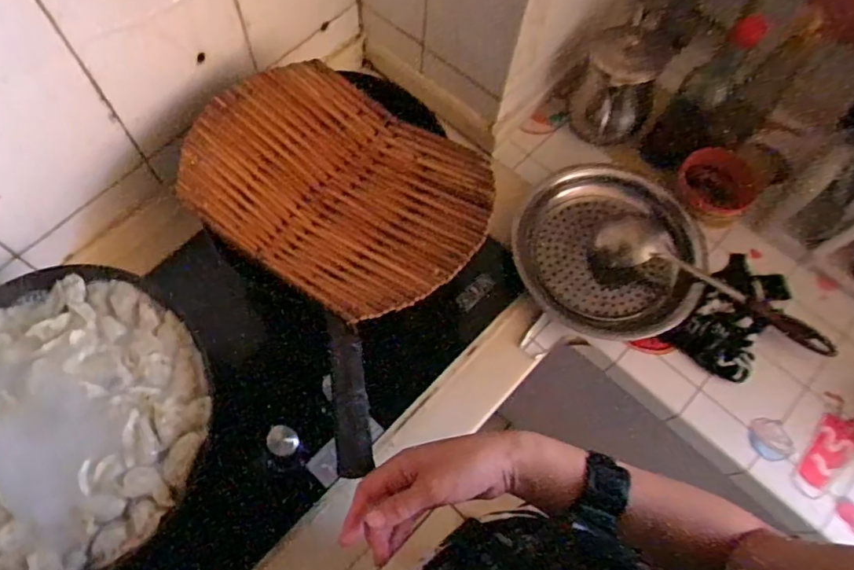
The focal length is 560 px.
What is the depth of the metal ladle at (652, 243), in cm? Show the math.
Edge pixels: (591, 250), (837, 349)
Real span ≈ 35.6 cm
Span in pixels = √((837 − 591)² + (349 − 250)²) = 265 px
Depth = focal length × real span / span in pixels = 560 × 35.6 / 265 = 75.2 cm
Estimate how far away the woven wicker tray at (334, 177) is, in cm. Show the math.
Edge pixels: (200, 112), (463, 269)
Real span ≈ 36.7 cm
Span in pixels = √((463 − 200)² + (269 − 112)²) = 306 px
Depth = focal length × real span / span in pixels = 560 × 36.7 / 306 = 67.2 cm
